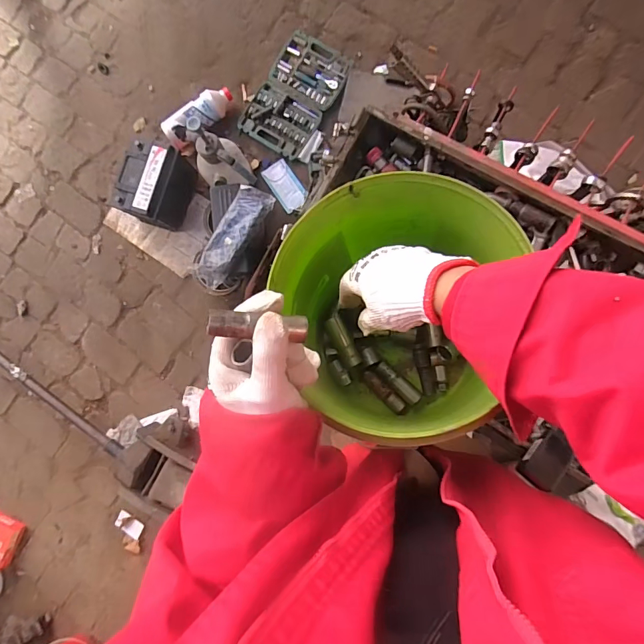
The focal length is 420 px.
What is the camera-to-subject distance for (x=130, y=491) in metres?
1.258

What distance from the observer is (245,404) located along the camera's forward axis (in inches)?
12.73

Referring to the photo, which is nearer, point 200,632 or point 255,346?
point 200,632

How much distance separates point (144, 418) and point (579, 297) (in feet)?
4.558

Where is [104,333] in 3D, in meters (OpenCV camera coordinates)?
(-0.732, 0.039, 1.420)

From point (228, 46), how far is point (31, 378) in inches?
50.04

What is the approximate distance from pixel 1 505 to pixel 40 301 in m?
0.689

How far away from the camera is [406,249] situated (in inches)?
14.56

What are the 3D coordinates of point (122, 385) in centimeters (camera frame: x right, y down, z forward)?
(-66.8, 21.2, 140.7)

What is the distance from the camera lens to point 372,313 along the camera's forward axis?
0.365 m

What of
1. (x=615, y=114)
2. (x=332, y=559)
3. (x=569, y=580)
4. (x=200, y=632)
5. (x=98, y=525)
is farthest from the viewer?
(x=98, y=525)

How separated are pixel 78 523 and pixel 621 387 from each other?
1641 mm

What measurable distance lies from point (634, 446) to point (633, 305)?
81 millimetres

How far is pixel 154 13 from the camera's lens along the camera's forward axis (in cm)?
143.0

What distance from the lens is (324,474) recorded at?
0.361 metres

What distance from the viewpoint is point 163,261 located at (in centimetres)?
142.3

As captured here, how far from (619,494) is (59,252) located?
166.2cm

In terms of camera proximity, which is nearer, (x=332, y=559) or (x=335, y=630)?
(x=335, y=630)

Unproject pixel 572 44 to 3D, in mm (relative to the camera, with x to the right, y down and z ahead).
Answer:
(729, -807, 1226)

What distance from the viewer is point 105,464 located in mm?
1378

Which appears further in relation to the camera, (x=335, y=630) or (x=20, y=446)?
(x=20, y=446)

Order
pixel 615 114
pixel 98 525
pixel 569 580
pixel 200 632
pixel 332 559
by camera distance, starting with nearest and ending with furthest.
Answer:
1. pixel 200 632
2. pixel 569 580
3. pixel 332 559
4. pixel 615 114
5. pixel 98 525

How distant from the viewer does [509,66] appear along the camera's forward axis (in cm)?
127.2
